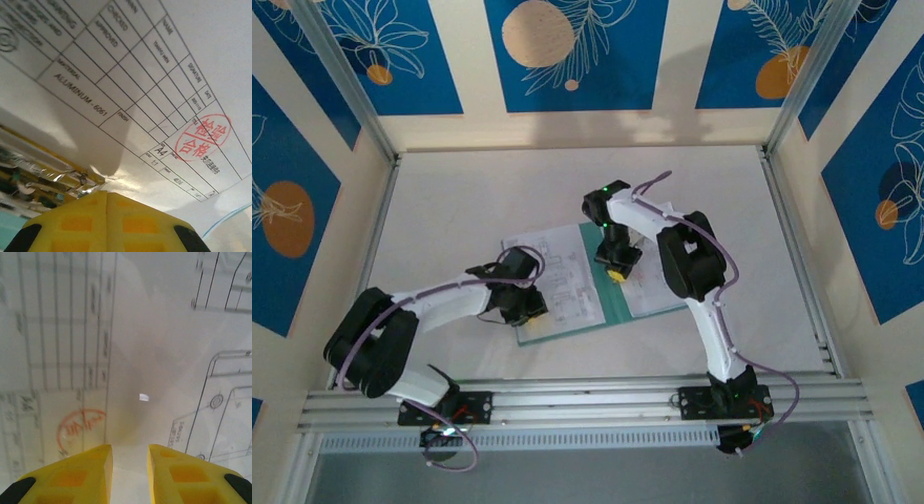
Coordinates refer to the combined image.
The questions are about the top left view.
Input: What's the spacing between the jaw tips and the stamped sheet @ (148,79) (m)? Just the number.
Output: 0.057
